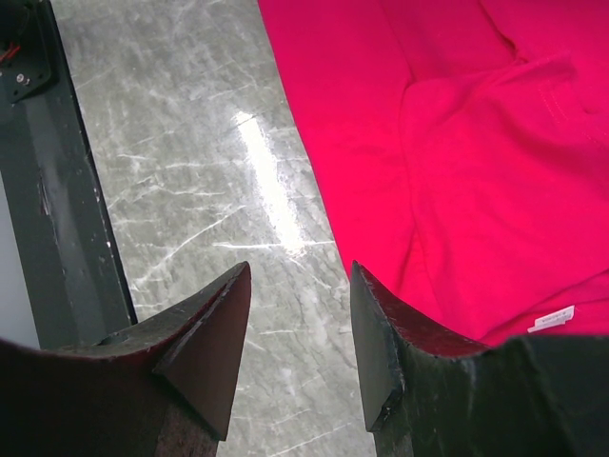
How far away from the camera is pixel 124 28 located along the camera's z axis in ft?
1.369

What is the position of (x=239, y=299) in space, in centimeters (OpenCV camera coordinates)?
(-2.5, 2.5, 12.7)

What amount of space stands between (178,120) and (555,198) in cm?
34.4

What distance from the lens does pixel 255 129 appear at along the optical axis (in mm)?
354

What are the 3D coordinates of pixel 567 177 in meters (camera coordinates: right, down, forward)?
(0.186, -0.036, 0.269)

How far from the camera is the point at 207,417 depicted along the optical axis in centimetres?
9.1

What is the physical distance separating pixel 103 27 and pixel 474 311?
0.488m

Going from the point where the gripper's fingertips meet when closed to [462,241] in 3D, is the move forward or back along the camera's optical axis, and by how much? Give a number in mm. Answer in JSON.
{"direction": "forward", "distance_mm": 134}

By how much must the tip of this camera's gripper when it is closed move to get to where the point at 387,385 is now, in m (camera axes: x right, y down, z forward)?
(0.020, 0.013, -0.075)

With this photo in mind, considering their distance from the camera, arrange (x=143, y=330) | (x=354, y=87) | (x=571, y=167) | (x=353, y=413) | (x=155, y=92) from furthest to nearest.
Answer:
1. (x=155, y=92)
2. (x=354, y=87)
3. (x=353, y=413)
4. (x=571, y=167)
5. (x=143, y=330)

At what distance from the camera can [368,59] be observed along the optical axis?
325 millimetres

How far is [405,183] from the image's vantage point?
302 mm

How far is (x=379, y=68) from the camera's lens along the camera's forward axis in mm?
322

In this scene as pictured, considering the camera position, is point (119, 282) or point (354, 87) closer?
point (354, 87)

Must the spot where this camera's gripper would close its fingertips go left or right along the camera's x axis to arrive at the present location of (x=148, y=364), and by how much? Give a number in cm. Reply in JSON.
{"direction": "left", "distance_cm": 2.2}

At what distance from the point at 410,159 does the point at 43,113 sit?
421 millimetres

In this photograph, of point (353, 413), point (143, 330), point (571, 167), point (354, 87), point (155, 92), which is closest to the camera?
point (143, 330)

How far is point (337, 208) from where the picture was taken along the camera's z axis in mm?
316

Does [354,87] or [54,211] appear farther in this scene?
[54,211]

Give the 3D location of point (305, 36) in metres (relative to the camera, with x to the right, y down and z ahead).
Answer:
(-0.006, -0.176, 0.346)

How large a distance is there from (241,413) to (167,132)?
280 mm

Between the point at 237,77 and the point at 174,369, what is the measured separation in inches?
13.67

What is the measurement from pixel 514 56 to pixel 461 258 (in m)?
0.165

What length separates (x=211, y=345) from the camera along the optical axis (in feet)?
0.309

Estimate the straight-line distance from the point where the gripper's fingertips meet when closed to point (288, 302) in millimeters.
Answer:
183

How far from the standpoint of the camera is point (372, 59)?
32.5cm

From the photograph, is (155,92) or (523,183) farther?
(155,92)
